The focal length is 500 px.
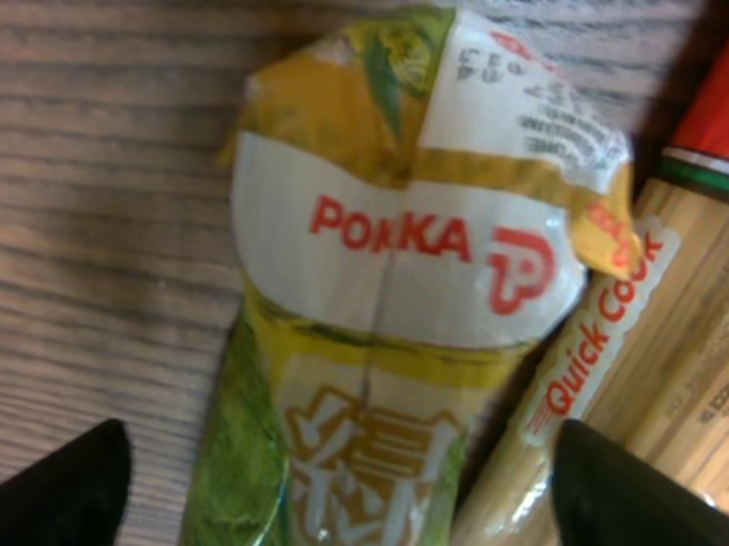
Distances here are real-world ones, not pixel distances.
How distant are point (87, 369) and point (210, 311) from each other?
0.036 meters

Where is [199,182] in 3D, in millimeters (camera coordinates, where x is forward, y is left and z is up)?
(99, 34, 18)

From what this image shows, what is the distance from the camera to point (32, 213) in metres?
0.101

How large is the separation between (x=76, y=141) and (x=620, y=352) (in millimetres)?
109

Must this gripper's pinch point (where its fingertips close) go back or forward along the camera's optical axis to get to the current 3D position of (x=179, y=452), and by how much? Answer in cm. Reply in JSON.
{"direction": "forward", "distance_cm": 3.0}

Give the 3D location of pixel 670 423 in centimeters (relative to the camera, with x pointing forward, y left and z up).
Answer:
(8.1, -4.8, -2.4)

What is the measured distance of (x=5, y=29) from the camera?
0.088m

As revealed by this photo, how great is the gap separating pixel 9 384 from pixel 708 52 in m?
0.167

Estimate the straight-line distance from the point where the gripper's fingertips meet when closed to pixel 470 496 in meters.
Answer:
0.035

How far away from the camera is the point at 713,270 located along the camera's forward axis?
76 mm

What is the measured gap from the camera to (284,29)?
89 mm

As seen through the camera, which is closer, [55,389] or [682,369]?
[682,369]

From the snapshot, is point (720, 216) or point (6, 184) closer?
point (720, 216)

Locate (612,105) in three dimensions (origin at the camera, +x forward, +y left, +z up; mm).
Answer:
(95, -46, 31)

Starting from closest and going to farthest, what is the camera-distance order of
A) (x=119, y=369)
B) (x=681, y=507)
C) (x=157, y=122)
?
(x=681, y=507), (x=157, y=122), (x=119, y=369)

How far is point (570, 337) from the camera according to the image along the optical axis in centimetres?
9.1

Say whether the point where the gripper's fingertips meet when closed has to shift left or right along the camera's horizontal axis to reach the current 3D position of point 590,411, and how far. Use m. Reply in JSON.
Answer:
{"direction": "right", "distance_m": 0.047}

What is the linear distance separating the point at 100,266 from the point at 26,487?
53 mm

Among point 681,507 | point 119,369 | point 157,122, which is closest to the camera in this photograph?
point 681,507

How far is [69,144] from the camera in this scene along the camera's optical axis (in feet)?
0.314

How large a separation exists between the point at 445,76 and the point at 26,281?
0.101m

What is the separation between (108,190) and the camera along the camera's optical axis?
0.099 meters

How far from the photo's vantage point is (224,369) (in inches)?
4.29

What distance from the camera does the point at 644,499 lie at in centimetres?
6.8

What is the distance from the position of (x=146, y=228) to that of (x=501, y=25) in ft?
0.262

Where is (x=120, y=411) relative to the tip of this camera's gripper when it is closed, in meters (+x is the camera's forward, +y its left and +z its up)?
(0.025, 0.054, -0.001)

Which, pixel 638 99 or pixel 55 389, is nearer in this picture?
pixel 638 99
